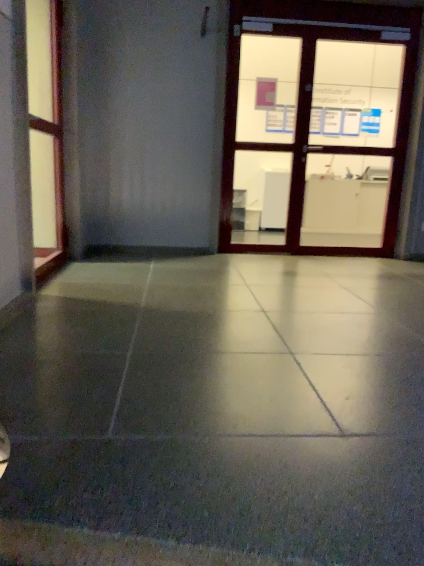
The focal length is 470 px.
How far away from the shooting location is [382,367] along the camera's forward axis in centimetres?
200

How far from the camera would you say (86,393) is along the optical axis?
1.66 meters

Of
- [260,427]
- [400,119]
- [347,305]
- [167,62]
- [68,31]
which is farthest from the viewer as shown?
[400,119]

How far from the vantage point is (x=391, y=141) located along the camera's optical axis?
15.8ft

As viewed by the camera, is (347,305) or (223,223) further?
(223,223)

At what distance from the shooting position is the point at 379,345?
2.27 m

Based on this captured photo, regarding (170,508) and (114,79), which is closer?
(170,508)

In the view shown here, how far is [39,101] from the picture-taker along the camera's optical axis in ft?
12.9

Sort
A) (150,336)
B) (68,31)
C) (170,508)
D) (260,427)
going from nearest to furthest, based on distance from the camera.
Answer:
(170,508)
(260,427)
(150,336)
(68,31)

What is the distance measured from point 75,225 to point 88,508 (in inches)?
136

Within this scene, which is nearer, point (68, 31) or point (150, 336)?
point (150, 336)

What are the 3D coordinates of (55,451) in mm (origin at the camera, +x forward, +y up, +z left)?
(1312, -483, 433)

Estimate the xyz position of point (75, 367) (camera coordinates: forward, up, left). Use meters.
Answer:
(1.87, -0.36, 0.54)

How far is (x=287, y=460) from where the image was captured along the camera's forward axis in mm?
1317

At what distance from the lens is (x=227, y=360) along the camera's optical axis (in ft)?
6.64

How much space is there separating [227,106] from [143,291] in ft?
7.19

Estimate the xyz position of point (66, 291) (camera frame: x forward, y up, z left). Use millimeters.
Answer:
(3037, -97, 931)

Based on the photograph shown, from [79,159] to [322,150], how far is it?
2352mm

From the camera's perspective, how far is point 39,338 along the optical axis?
2.18m

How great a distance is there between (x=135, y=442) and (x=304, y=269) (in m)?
2.97

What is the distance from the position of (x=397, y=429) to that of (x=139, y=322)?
1.38 m

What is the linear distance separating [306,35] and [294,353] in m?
3.53

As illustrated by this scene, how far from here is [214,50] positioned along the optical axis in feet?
14.2
